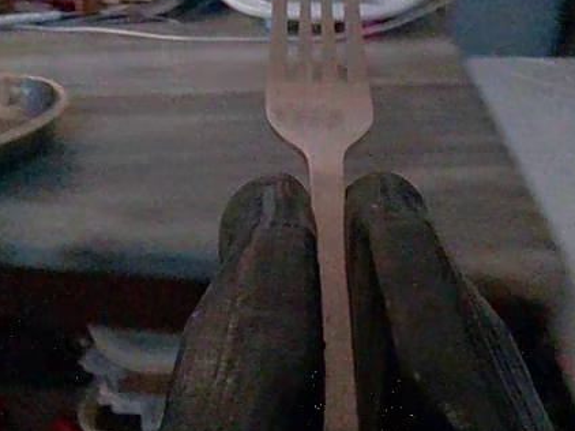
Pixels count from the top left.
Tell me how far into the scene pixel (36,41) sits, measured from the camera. ~57 cm.
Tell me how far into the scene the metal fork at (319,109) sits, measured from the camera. ~12 cm.
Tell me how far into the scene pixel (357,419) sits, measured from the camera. ~7 cm.
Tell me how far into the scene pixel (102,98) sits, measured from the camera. ~41 cm.
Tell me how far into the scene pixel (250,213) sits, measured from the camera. ~9 cm.
